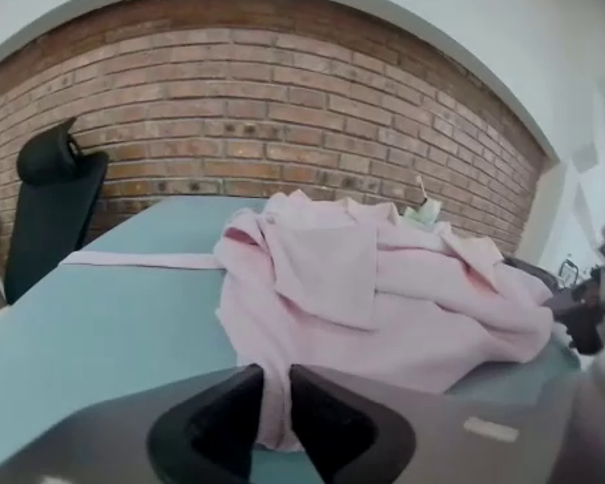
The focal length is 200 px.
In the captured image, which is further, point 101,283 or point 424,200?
point 424,200

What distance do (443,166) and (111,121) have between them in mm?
1213

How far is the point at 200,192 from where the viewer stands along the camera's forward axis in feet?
1.915

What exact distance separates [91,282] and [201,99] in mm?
591

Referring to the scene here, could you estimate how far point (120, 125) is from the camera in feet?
1.432

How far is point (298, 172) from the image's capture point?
0.642 metres

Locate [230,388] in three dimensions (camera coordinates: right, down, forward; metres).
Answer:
(-0.028, 0.061, 0.066)

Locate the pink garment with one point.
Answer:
(380, 290)

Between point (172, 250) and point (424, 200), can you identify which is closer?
point (172, 250)

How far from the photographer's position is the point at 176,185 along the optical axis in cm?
55.5

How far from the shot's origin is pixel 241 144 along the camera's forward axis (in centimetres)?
56.8

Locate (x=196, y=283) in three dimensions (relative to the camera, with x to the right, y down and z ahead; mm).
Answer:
(-97, 37, 165)

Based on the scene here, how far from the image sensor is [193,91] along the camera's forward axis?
18.66 inches

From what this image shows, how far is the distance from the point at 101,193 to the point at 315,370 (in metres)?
0.821

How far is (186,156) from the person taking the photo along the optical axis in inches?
21.08

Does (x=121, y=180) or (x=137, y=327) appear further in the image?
(x=121, y=180)

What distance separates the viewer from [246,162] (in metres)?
0.591

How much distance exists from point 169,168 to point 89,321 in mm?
581
